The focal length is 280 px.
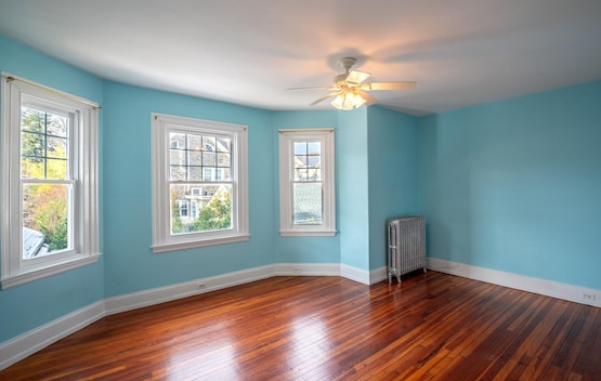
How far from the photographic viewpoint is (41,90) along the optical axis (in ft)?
8.09

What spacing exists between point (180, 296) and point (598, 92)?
5.51 m

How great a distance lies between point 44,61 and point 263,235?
3.07 meters

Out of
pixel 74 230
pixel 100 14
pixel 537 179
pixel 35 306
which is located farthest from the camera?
pixel 537 179

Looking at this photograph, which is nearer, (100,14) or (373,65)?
(100,14)

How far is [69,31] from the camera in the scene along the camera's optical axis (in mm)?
2137

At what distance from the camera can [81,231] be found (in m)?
2.84

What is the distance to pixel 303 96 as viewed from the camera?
143 inches

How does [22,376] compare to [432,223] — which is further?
[432,223]

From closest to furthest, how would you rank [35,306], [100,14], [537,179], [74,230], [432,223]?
[100,14] → [35,306] → [74,230] → [537,179] → [432,223]

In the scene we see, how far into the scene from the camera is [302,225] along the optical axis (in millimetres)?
4360

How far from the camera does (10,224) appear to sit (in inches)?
88.3

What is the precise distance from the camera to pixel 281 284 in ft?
13.0

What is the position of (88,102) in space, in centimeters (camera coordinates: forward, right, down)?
(284, -216, -89)

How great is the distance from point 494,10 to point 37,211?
4.02 metres

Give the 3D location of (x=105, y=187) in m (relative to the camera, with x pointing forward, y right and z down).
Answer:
(3.06, -2.16, -0.02)

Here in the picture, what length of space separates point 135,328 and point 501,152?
16.4 ft

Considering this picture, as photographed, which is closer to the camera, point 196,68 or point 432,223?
point 196,68

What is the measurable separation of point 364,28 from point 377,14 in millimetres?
171

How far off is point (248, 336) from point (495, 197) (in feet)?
12.4

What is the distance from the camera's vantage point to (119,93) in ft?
10.4

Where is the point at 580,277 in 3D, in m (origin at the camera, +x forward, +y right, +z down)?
(3.22, 3.33, 1.04)

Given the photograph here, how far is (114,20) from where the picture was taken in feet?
6.49
